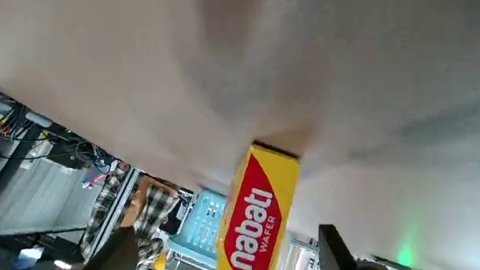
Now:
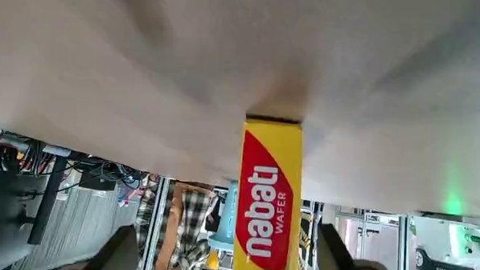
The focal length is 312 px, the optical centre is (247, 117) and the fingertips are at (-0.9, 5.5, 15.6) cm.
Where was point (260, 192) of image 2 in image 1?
[253, 212]
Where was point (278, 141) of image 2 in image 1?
[278, 171]
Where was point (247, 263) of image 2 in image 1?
out of view
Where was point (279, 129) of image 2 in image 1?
[280, 160]
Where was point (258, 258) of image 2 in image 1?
out of view
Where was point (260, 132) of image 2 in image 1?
[263, 159]
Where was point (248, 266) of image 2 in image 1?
out of view
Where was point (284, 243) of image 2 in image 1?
[265, 261]
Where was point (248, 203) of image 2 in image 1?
[240, 220]
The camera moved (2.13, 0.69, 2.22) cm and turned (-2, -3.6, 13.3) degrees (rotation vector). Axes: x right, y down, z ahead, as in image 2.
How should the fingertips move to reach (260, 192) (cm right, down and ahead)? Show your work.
Match in image 1: (253, 212)
Lens distortion: small
Corrected for the turn = (253, 212) rotated by (2, 3.6, -13.3) degrees = (293, 195)
Shift in x = 293 - 260 = 33 px
Pixels from centre = 293 - 247 = 46 px
Depth = (focal length · move right - pixels from centre · move ahead) / shift = (312 · 2.13 - 46 · 2.22) / 33 = (664.56 - 102.12) / 33 = 562.44 / 33 = 17.0 cm
Right of the camera = (x - centre x) · depth / focal length = (260 - 247) · 17.0 / 312 = 0.7 cm
Down from the camera = (y - centre y) · depth / focal length = (192 - 117) · 17.0 / 312 = 4.1 cm
From the fingertips = (right, down, depth) - fingertips = (0.7, 4.1, 17.0) - (-0.9, 5.5, 15.6) = (1.6, -1.4, 1.4) cm
Between the fingers? no
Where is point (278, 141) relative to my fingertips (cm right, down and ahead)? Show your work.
Match in image 1: (278, 171)
Lens distortion: small
Corrected for the turn = (278, 171) rotated by (2, 3.6, -13.3) degrees = (308, 150)
Shift in x = 308 - 278 = 30 px
Pixels from centre = 308 - 247 = 61 px
Depth = (focal length · move right - pixels from centre · move ahead) / shift = (312 · 2.13 - 61 · 2.22) / 30 = (664.56 - 135.42) / 30 = 529.14 / 30 = 17.6 cm
Right of the camera = (x - centre x) · depth / focal length = (278 - 247) · 17.6 / 312 = 1.7 cm
Down from the camera = (y - centre y) · depth / focal length = (141 - 117) · 17.6 / 312 = 1.4 cm
From the fingertips = (right, down, depth) - fingertips = (1.7, 1.4, 17.6) - (-0.9, 5.5, 15.6) = (2.6, -4.1, 2.0) cm
Between the fingers? no
